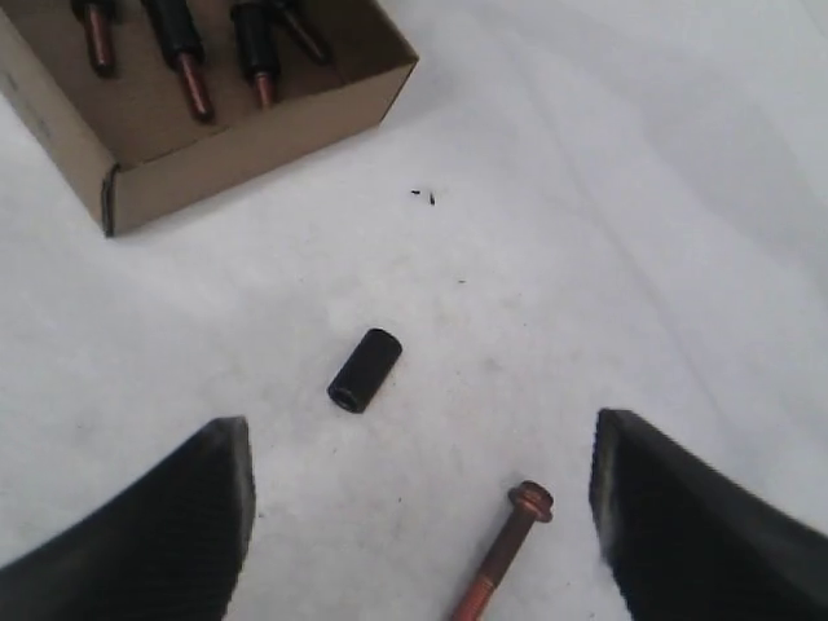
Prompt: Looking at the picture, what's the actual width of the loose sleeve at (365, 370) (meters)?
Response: About 0.017 m.

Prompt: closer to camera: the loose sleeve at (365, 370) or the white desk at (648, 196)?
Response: The loose sleeve is nearer.

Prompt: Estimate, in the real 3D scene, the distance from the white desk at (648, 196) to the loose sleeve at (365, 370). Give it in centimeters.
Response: 22.0 cm

